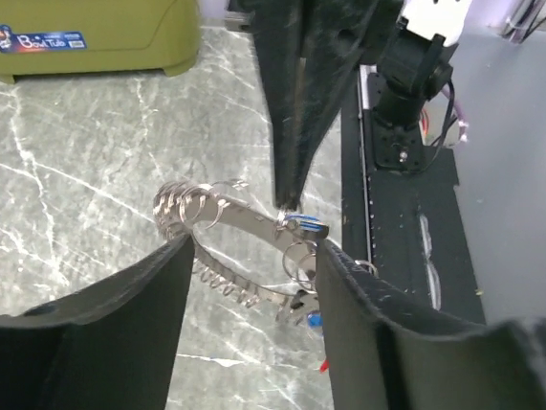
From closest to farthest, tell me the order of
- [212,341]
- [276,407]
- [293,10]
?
[293,10], [276,407], [212,341]

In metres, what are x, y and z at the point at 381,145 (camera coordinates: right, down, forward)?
(0.151, -0.084, 0.524)

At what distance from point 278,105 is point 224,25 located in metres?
0.626

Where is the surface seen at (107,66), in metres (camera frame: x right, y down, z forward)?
(-0.253, -0.212, 0.565)

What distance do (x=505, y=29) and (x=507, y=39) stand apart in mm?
20

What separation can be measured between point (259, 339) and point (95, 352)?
335 millimetres

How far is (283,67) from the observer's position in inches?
5.33

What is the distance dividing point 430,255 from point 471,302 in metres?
0.065

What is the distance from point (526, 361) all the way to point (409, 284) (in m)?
0.416

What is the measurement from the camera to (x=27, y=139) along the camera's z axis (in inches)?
20.36

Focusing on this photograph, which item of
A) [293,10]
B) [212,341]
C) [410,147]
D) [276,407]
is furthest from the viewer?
[410,147]

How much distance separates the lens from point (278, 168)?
0.525 feet

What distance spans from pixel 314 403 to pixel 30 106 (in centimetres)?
56.2

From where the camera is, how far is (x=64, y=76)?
591 millimetres

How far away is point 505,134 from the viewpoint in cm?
55.6

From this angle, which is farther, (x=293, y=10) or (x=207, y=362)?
(x=207, y=362)

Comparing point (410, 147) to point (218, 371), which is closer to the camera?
point (218, 371)

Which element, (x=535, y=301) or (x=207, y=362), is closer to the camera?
(x=207, y=362)

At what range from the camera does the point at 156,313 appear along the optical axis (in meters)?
0.104

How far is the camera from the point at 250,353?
37.6 centimetres

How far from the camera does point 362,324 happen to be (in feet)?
0.252

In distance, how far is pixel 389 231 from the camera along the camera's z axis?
0.459 metres

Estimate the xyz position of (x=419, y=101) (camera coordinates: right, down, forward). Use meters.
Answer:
(0.197, -0.140, 0.503)
